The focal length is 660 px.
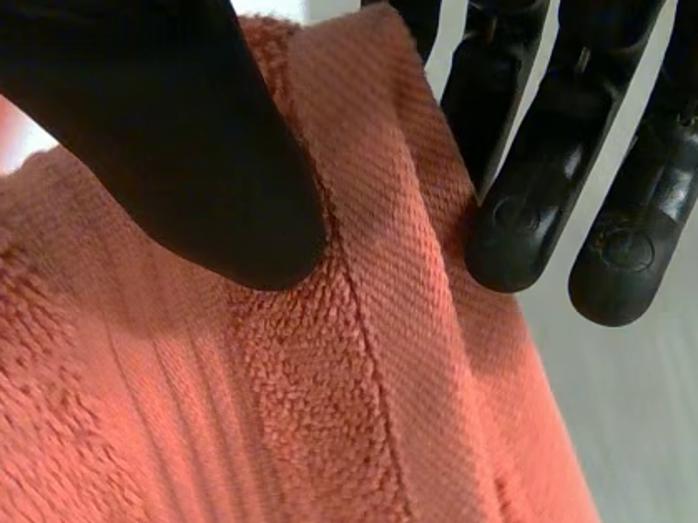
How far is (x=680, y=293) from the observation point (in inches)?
21.34

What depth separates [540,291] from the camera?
1.934 feet

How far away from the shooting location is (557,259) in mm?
594

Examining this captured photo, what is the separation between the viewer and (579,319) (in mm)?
567
